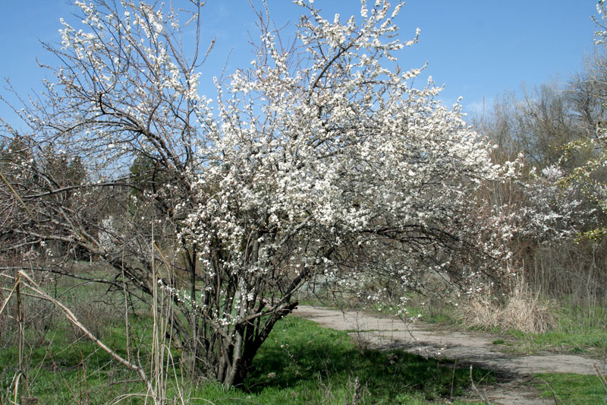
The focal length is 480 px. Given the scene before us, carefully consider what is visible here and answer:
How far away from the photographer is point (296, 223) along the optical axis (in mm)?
4910

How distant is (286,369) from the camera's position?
6586 mm

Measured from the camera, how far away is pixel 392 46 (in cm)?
505

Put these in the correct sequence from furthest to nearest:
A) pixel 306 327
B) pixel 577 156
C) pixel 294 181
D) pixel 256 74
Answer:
pixel 577 156 → pixel 306 327 → pixel 256 74 → pixel 294 181

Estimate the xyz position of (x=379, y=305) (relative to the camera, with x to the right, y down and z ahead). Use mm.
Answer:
(848, 1138, 5289)

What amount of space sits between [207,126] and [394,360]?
14.7 ft

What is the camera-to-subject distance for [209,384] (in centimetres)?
520

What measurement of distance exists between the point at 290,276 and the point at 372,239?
1.09m

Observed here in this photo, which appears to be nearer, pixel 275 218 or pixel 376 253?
pixel 275 218

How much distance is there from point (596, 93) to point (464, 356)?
28.3 ft

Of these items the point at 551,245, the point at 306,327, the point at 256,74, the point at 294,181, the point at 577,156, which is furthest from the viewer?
the point at 577,156

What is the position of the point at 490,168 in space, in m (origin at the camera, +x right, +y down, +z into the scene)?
(2.05, -0.38, 5.23)

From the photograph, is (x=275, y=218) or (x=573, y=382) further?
(x=573, y=382)

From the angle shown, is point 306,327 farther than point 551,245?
No

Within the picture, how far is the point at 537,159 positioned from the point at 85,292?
20440 millimetres

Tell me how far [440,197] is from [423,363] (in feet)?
9.95

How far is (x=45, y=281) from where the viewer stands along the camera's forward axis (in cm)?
507

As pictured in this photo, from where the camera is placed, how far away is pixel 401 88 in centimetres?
517

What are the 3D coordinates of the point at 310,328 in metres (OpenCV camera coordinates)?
(0.16, 2.73, 10.31)

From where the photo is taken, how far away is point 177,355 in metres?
6.12

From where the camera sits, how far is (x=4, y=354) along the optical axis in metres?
5.92

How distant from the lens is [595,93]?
12.8 meters

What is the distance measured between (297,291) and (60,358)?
11.6 feet
